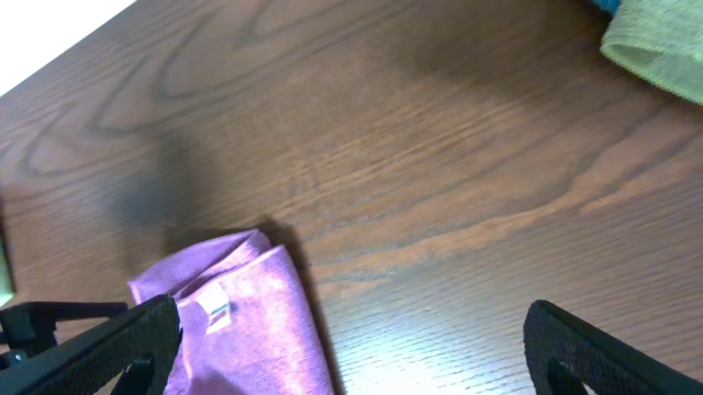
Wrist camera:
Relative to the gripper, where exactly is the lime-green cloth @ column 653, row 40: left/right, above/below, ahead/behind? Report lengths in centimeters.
17.7 centimetres right, 6.8 centimetres up, 15.5 centimetres forward
